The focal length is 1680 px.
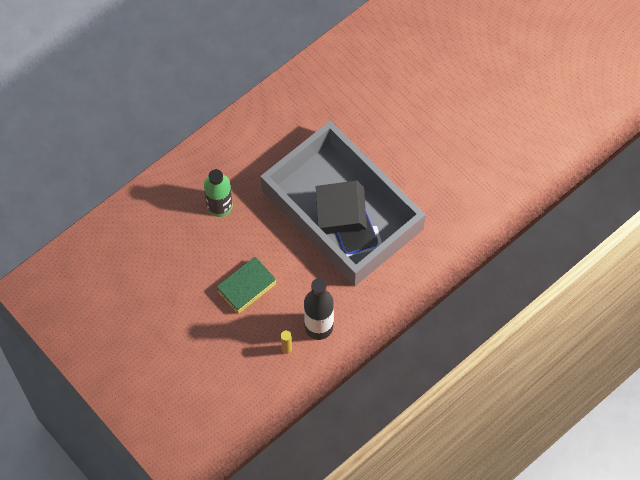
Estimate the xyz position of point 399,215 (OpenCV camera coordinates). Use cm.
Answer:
(17.1, -5.3, 361.2)

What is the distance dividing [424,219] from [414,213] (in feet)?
0.090

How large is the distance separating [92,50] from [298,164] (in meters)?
1.350

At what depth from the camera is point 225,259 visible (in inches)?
140.74

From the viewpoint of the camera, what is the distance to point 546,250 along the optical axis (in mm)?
4541

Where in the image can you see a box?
[341,207]

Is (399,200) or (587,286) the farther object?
(399,200)

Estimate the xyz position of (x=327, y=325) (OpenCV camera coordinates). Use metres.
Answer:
(0.015, 0.175, 3.440)

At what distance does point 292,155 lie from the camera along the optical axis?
11.776 feet

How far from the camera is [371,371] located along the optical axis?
4.404 metres

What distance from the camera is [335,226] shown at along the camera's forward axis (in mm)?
3531

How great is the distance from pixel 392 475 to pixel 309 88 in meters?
1.022

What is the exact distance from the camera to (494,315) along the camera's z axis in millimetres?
4466

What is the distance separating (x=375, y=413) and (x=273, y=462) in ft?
0.965

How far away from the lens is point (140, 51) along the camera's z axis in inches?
188.45

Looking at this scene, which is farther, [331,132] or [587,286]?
[331,132]

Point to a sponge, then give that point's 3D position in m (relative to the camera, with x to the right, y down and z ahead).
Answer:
(246,285), at (-0.154, 0.095, 3.520)

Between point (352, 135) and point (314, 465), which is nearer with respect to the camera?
point (352, 135)

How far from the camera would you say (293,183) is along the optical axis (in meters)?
3.643
